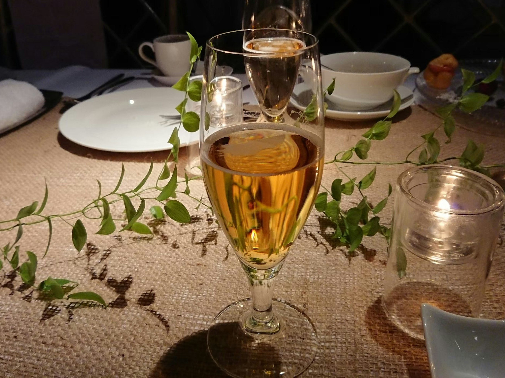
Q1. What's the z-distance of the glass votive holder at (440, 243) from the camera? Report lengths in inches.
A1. About 15 inches

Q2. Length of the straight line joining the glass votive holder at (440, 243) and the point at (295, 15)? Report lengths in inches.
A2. About 11 inches

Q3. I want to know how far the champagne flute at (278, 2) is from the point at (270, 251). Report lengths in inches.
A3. About 11 inches

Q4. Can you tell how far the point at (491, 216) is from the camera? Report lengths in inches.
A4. About 14 inches

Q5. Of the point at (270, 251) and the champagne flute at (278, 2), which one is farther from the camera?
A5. The champagne flute at (278, 2)

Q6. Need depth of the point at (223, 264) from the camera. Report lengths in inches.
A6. About 17 inches

